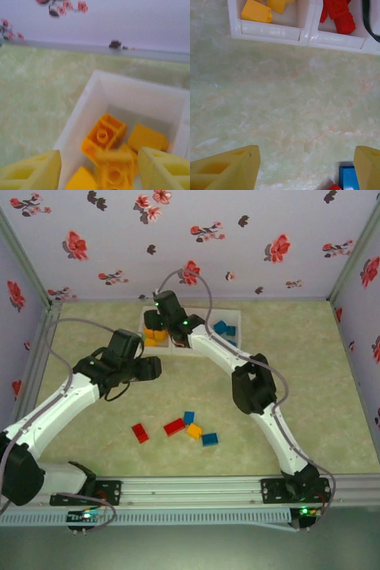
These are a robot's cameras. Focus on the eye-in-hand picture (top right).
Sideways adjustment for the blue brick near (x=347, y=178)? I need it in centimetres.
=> Roughly 7.0 centimetres right.
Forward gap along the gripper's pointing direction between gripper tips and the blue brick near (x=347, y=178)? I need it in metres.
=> The blue brick near (x=347, y=178) is 0.093 metres ahead.
